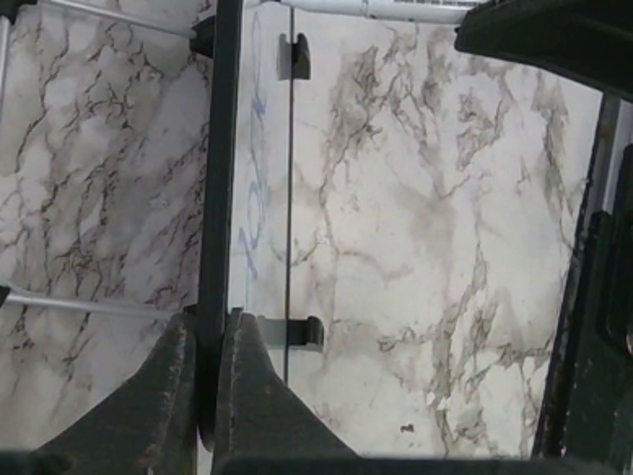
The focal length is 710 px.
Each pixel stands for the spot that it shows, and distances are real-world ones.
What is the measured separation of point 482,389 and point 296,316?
0.136 metres

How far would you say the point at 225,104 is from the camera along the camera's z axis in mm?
144

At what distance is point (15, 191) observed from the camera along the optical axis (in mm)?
306

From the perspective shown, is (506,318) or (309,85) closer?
(309,85)

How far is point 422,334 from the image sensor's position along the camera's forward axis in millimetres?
423

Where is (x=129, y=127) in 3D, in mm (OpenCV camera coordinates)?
(-95, -56, 351)

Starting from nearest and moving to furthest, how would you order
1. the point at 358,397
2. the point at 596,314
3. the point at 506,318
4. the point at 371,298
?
the point at 358,397, the point at 371,298, the point at 506,318, the point at 596,314

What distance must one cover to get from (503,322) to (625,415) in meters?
0.119

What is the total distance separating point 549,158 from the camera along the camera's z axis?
556mm

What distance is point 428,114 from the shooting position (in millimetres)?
491

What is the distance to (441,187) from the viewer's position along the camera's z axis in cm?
47.4

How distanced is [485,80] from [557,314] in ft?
0.590

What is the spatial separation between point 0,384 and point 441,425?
0.244m

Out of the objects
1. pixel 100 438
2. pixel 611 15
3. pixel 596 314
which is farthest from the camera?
pixel 596 314

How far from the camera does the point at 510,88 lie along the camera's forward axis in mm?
555

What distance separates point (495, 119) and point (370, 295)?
7.83 inches

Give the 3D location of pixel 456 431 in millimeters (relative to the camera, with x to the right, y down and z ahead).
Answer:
(79, 112, 414)

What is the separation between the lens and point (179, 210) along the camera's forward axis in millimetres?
353

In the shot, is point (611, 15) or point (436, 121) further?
point (436, 121)

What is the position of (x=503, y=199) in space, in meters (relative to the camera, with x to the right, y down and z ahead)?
(0.129, -0.027, 0.508)

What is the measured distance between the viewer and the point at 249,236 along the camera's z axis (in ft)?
0.581

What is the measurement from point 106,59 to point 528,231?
1.024ft

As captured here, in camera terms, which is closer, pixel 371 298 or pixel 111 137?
pixel 111 137
